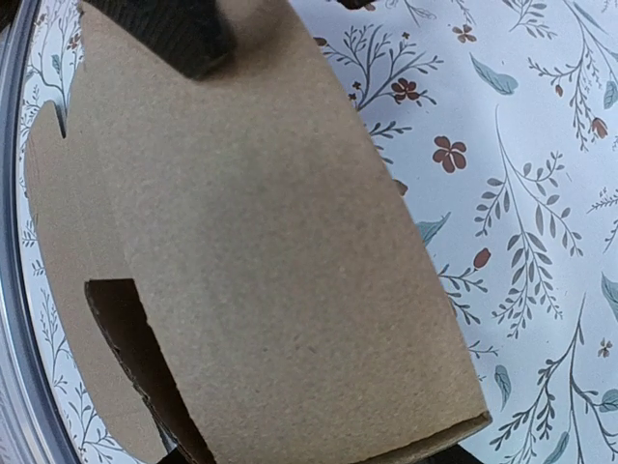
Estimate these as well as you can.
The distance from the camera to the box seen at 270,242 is 50 mm.
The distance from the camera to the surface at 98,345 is 160 mm.
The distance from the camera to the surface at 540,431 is 119 mm.
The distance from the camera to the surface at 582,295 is 120 mm.
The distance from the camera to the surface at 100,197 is 156 mm.
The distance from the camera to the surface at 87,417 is 161 mm.
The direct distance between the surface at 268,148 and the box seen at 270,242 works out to 15 mm.
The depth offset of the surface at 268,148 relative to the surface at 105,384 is -106 mm.
